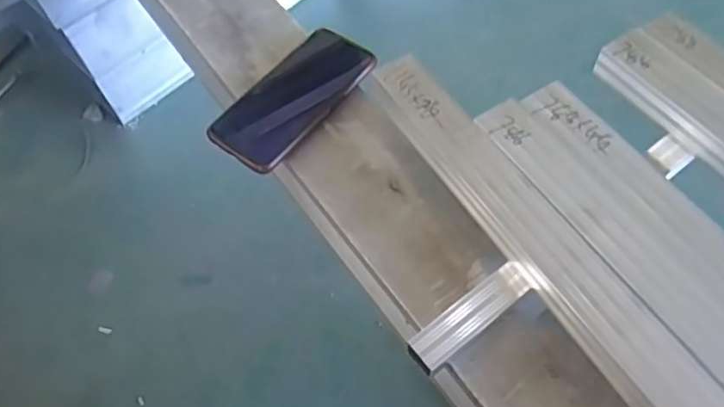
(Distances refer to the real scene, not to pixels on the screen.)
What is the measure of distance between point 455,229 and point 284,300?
1.525 feet

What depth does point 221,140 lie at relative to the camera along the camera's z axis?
1.660 ft

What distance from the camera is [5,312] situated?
34.21 inches

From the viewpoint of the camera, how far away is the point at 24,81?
3.506 feet

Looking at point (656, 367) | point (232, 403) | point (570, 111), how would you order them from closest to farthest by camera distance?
1. point (656, 367)
2. point (570, 111)
3. point (232, 403)

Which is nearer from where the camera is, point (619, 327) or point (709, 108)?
point (619, 327)

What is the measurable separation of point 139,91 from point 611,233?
850 mm

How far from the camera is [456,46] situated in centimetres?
107.4

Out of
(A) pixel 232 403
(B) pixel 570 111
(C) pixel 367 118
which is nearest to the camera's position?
(B) pixel 570 111

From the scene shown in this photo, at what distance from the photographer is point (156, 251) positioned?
919mm

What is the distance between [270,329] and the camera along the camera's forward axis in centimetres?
84.9

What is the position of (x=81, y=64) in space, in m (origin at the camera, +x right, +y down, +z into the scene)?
(-0.440, -0.218, 0.915)

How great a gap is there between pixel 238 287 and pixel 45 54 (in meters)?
0.620

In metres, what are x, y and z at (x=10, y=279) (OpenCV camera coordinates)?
(-0.532, 0.115, 0.888)

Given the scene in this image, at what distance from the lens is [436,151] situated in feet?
1.446

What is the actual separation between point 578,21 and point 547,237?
857 mm

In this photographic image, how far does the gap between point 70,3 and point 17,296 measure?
0.439 m

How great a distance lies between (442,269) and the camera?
44.5 cm

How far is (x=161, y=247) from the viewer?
0.921 metres

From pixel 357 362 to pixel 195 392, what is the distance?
0.742 feet

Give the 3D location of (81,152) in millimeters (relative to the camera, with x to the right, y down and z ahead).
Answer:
(-478, -87, 995)

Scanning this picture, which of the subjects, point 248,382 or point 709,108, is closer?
point 709,108

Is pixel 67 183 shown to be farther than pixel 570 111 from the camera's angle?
Yes
